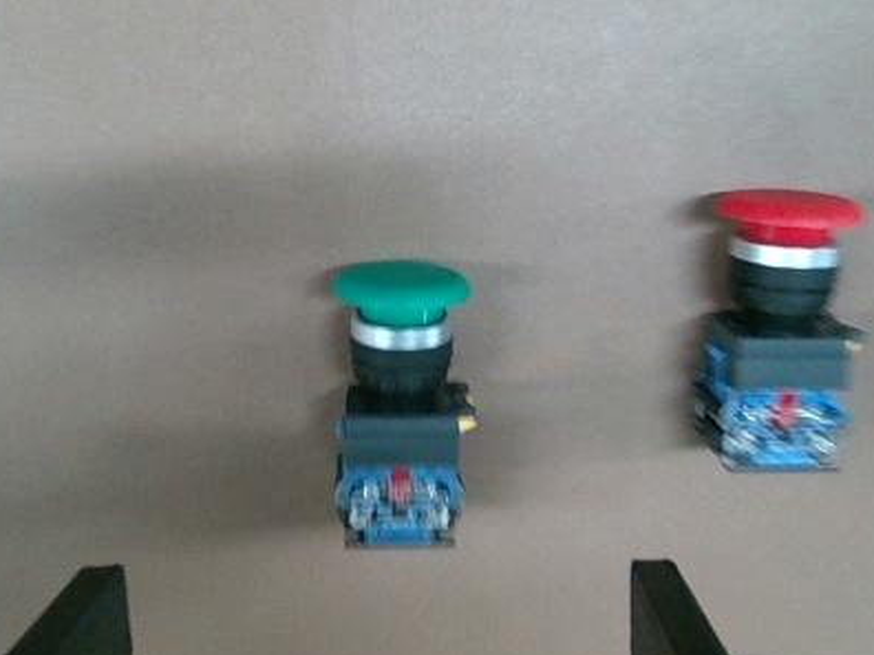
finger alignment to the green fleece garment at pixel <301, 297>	Not in this picture.
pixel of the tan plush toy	No tan plush toy in this image.
